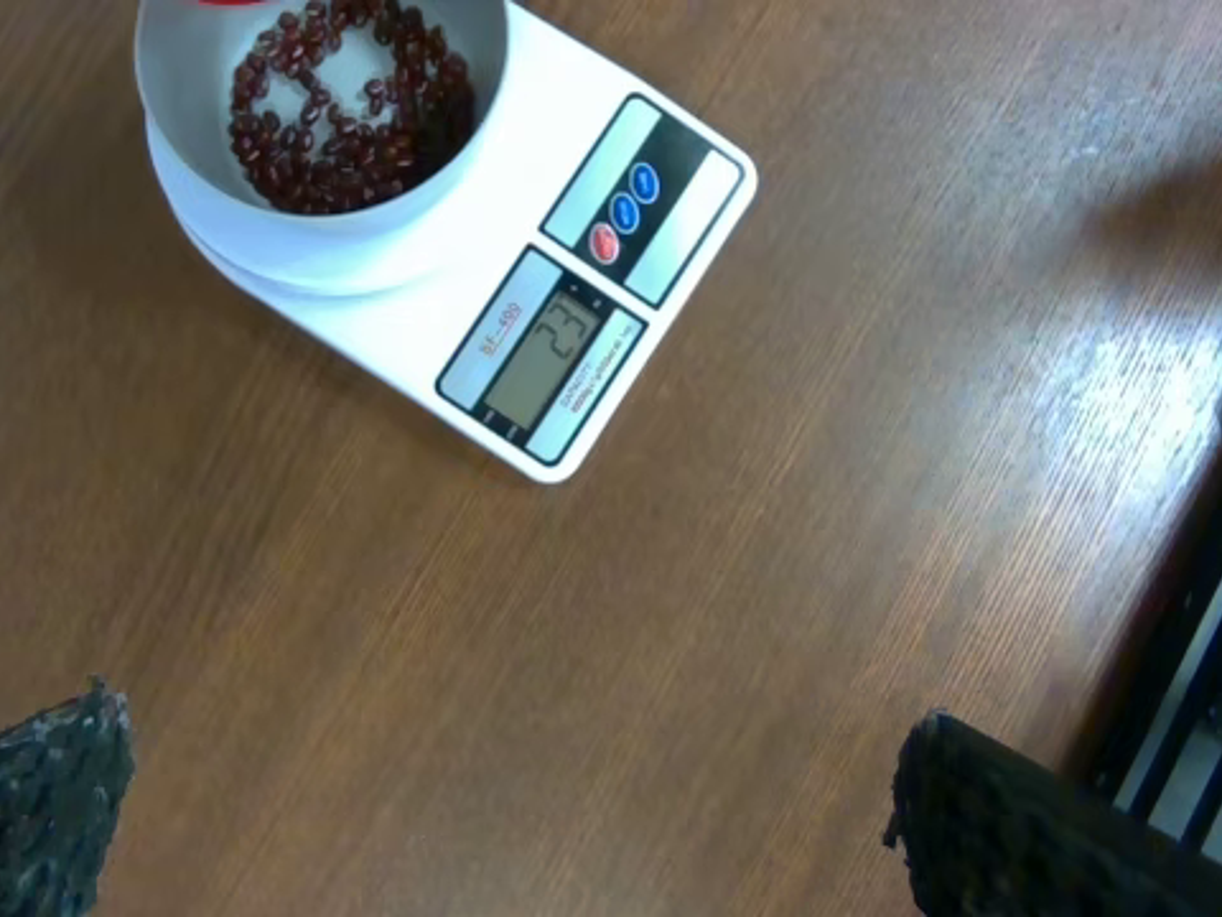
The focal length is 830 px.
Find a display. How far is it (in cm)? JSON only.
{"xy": [561, 332], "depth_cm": 31.6}
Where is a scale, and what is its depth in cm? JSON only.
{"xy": [571, 238], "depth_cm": 31.8}
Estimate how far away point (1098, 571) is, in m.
0.320
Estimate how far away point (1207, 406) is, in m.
0.326
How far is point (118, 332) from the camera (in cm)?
33.9
